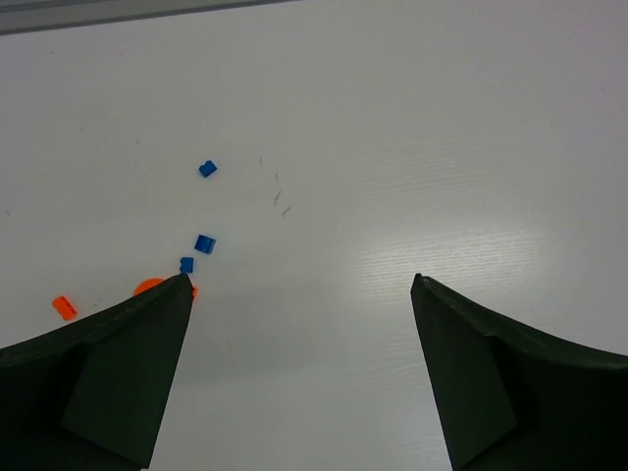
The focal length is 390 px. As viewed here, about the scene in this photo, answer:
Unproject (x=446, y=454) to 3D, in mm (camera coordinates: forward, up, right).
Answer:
(367, -211, 124)

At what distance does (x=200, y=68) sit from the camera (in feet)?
1.341

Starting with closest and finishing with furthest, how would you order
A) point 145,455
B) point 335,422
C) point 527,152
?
point 145,455, point 335,422, point 527,152

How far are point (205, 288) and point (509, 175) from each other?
0.332m

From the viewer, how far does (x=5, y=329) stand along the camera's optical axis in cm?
37.9

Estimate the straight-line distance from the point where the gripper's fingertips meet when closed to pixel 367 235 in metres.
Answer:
0.248

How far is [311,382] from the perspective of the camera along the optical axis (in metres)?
0.374

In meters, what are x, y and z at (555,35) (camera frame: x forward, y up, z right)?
(0.413, 0.217, 0.258)

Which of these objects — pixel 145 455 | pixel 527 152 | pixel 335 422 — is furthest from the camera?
pixel 527 152

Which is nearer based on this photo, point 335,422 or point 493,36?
point 335,422

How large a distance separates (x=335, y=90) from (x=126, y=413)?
0.373 metres

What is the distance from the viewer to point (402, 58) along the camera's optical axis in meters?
0.410

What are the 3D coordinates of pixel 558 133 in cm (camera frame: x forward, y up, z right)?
(40.2, 10.8, 25.4)

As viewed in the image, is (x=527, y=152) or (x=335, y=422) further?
(x=527, y=152)

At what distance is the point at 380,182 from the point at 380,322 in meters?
0.142

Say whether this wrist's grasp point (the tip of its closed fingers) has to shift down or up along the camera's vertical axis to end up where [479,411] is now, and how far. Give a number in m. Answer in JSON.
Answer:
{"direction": "down", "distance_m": 0.022}

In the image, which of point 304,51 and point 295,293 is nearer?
point 295,293

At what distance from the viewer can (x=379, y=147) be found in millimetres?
400

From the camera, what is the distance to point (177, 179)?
1.298 ft

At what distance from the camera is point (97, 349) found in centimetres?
8.6

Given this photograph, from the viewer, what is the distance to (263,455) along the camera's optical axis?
0.367m

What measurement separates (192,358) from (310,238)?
16.5 centimetres

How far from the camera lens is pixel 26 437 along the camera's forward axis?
0.067 metres

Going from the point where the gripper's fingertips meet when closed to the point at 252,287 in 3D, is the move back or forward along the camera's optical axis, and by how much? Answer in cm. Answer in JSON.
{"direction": "forward", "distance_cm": 23.5}

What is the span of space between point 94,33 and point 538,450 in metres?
0.513

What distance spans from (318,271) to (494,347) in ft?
1.008

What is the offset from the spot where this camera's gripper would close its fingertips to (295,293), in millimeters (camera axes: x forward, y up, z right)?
(234, -39, -15)
